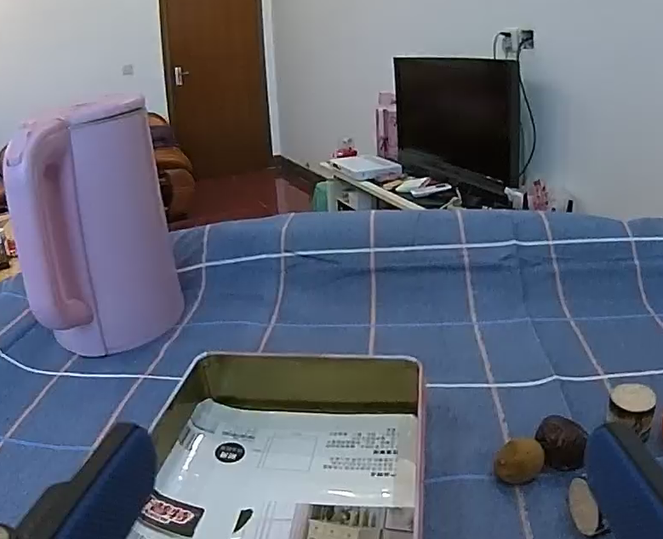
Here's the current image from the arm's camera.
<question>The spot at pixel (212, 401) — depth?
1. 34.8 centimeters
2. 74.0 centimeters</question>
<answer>1.</answer>
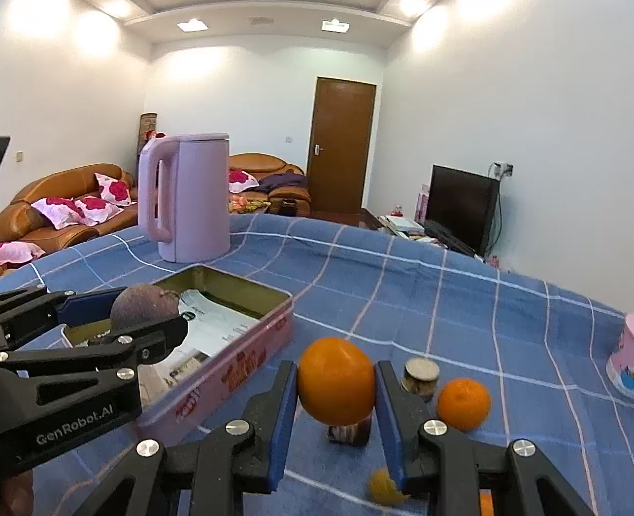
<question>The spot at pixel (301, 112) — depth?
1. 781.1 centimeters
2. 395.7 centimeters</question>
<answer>2.</answer>
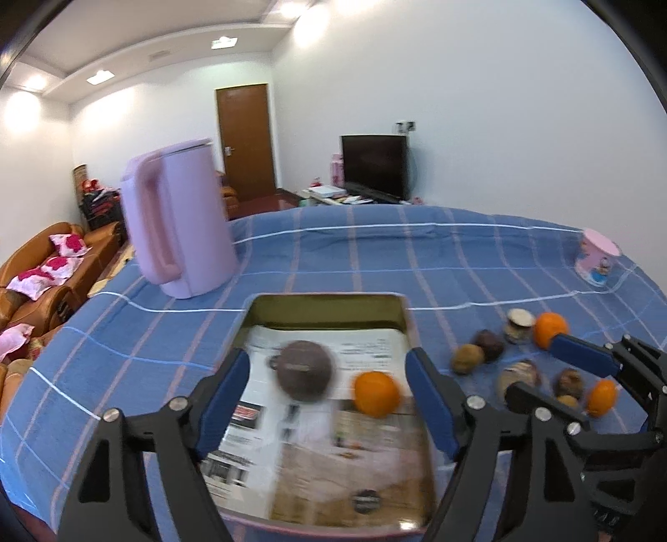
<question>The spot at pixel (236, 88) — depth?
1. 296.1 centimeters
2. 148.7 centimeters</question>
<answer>1.</answer>
